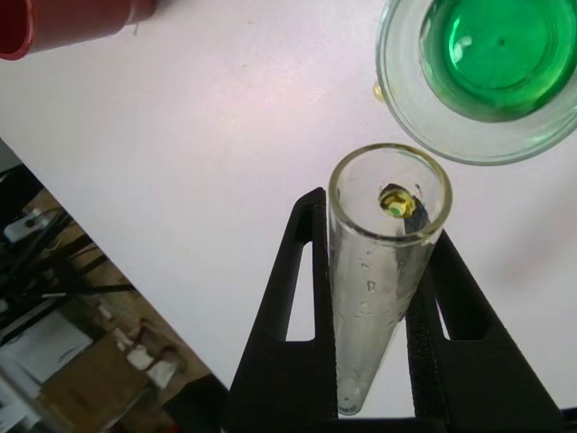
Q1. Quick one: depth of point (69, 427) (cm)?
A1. About 211.7 cm.

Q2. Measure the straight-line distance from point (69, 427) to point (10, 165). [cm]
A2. About 168.6 cm.

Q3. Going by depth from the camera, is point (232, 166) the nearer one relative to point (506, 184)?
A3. No.

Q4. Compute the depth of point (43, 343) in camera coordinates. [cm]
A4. About 246.1 cm.

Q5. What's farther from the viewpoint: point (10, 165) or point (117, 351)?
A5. Point (117, 351).

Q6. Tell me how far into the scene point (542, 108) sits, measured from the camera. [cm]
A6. About 19.4 cm.

